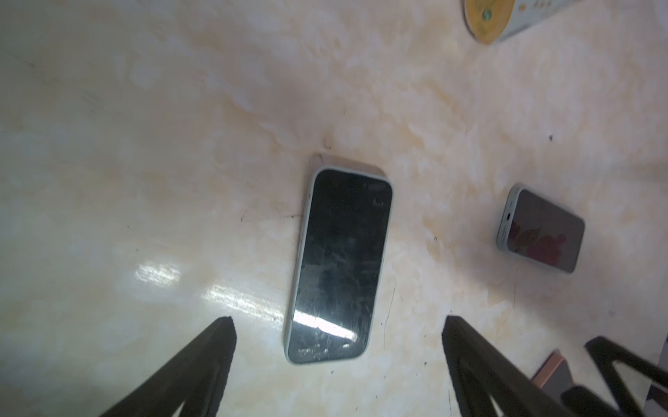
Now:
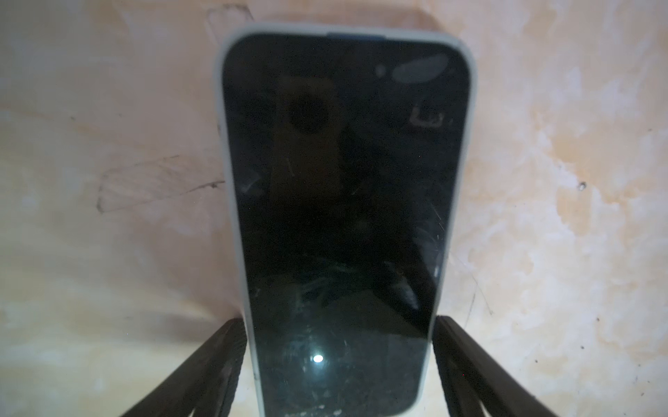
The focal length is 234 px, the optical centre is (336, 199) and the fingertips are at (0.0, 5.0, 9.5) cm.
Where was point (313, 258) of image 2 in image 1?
[331, 253]
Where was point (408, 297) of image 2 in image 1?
[367, 279]
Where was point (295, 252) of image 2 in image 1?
[324, 249]
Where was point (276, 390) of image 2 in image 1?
[298, 331]
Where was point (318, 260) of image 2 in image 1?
[333, 254]
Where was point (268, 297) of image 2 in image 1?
[309, 267]
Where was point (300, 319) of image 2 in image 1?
[318, 286]
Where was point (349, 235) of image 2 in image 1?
[346, 244]
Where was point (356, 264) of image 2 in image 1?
[347, 258]
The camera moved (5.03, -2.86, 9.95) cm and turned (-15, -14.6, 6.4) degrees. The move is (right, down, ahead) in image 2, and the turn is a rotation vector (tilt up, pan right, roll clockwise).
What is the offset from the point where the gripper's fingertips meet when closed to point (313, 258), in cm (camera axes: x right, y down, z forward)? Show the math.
Same point in image 1: (331, 253)
Lens distortion: small
Without the rotation = (331, 253) rotated by (15, 14.6, -6.4) degrees = (394, 188)
Disparity in x = 394 − 313 = 81 px
Pixels from centre = 394 − 336 = 58 px
Depth = (focal length × move right − pixels from centre × move ahead) / disparity = (234 × 5.03 − 58 × 9.95) / 81 = (1177.02 − 577.1) / 81 = 599.92 / 81 = 7.4 cm
Right of the camera ≈ -0.7 cm
Down from the camera ≈ 1.7 cm
Offset = (right, down, depth) − fingertips = (-0.7, 1.7, 7.4) − (0.0, 5.0, 9.5) = (-0.7, -3.3, -2.1) cm
Between the fingers? no
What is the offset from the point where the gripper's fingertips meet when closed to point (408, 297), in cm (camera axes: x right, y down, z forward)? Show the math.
Same point in image 1: (367, 279)
Lens distortion: small
Without the rotation = (367, 279) rotated by (15, 14.6, -6.4) degrees = (434, 211)
Disparity in y = 211 − 297 = -86 px
Pixels from centre = 211 − 199 = 12 px
Depth = (focal length × move down − pixels from centre × move ahead) / disparity = (234 × (-2.86) − 12 × 9.95) / (-86) = (-669.24 − 119.4) / (-86) = -788.64 / (-86) = 9.2 cm
Right of the camera ≈ 2.8 cm
Down from the camera ≈ 3.6 cm
Offset = (right, down, depth) − fingertips = (2.8, 3.6, 9.2) − (0.0, 5.0, 9.5) = (2.8, -1.4, -0.3) cm
Between the fingers? maybe
